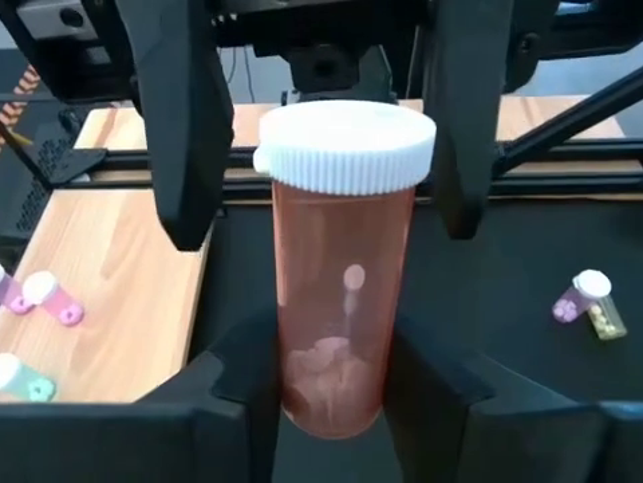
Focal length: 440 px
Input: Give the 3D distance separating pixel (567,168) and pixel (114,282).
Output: About 53.7 cm.
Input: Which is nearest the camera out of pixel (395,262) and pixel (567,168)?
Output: Closer: pixel (395,262)
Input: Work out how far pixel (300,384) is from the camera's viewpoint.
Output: Pixel (300,384) sits about 8.5 cm away.
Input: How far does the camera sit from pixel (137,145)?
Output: Roughly 58.7 cm.
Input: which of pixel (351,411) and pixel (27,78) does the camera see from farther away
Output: pixel (27,78)
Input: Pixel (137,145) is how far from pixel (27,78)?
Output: Around 206.1 cm, point to point.
